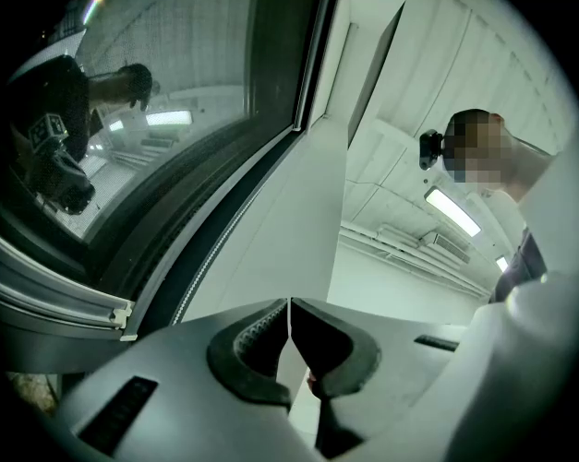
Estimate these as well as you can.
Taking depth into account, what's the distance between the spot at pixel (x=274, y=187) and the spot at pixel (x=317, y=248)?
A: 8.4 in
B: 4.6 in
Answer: A
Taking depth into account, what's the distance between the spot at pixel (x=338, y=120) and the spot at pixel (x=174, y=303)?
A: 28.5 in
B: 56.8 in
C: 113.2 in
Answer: B
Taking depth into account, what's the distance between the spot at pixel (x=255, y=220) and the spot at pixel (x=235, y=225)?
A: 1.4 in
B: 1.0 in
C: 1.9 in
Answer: C
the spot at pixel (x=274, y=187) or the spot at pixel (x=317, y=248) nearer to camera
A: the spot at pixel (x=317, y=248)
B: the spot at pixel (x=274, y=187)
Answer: A
